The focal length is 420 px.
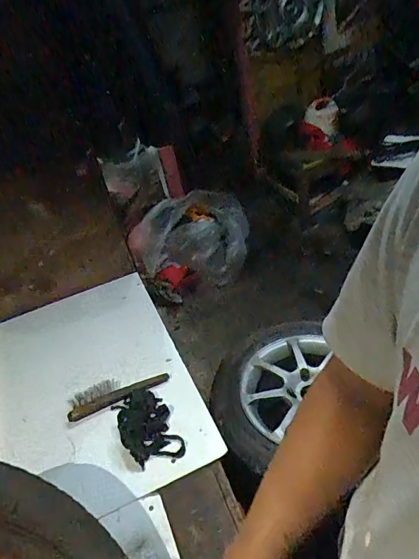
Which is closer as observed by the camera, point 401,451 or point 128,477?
point 401,451

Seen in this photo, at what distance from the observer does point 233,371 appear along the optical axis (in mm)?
1317

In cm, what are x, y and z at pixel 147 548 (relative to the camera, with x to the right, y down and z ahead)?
(-9.3, 40.6, 63.8)

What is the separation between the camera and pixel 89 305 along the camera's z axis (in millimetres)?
1088

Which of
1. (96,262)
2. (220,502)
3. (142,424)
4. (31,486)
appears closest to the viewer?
(31,486)

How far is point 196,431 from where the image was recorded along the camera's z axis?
78.5 centimetres

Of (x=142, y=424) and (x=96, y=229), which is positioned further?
(x=96, y=229)

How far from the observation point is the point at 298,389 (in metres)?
1.17

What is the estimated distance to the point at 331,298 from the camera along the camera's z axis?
148.6 cm

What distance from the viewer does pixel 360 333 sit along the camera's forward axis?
1.134ft

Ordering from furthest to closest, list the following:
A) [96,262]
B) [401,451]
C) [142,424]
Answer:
[96,262], [142,424], [401,451]

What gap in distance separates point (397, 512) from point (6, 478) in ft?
1.55

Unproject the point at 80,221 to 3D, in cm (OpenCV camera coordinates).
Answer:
(-31.4, -14.2, 103.2)

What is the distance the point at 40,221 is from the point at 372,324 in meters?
0.81

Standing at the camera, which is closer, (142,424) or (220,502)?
(220,502)

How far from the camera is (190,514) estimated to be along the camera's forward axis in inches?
26.55

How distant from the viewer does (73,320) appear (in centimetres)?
107.8

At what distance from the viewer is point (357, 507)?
0.32 m

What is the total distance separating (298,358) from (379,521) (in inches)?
38.54

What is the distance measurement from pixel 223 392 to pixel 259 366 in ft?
0.43

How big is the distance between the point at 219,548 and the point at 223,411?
1.979 ft

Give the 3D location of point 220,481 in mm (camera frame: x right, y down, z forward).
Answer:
(18, 337, 709)

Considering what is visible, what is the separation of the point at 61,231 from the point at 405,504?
94.1cm
